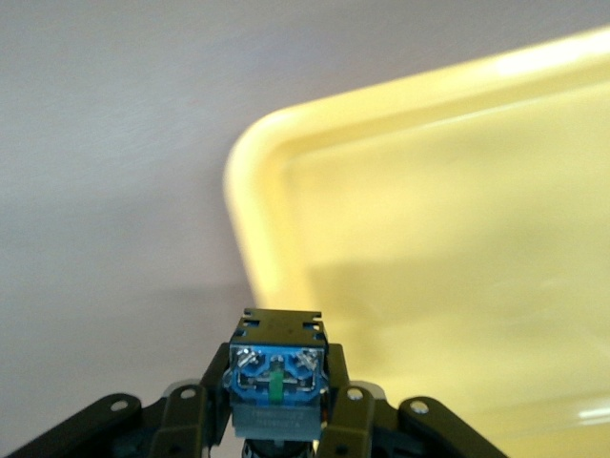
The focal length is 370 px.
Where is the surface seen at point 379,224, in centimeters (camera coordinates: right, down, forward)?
(4.3, -0.3, 21.8)

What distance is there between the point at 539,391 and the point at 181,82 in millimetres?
297

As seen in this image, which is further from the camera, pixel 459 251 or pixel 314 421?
pixel 459 251

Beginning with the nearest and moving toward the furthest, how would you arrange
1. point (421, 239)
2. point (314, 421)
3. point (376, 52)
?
point (314, 421) < point (376, 52) < point (421, 239)

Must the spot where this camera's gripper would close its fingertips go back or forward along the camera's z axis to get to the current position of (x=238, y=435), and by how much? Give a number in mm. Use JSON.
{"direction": "back", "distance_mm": 40}

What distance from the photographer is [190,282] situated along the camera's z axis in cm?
23.4

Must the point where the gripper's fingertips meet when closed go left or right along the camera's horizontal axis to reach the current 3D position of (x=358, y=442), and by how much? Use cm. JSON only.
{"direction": "right", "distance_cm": 2.3}

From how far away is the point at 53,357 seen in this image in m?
0.252

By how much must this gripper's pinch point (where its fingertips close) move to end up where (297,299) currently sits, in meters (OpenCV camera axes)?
(0.005, -0.020, 0.053)

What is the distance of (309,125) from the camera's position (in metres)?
0.180

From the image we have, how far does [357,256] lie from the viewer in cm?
22.4

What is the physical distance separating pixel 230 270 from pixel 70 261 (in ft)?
0.338

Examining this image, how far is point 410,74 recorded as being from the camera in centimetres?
19.7

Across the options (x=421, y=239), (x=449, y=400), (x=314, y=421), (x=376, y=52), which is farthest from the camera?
(x=449, y=400)

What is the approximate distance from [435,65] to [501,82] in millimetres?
35

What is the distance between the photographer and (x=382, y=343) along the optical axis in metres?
0.239

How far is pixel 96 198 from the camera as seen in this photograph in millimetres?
221

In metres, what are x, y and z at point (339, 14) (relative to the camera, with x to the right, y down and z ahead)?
(0.017, -0.112, 0.191)

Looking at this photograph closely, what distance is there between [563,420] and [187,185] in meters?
0.293

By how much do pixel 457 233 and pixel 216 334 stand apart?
0.164 meters

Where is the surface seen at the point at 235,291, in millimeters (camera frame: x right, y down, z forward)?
(-45, 39, 234)

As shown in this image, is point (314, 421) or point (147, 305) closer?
point (314, 421)

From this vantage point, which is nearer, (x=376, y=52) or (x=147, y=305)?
(x=376, y=52)

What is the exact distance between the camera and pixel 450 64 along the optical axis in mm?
195

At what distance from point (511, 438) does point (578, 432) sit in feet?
0.140

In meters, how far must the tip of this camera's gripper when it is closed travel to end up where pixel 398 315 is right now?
0.098

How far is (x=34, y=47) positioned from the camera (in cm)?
20.0
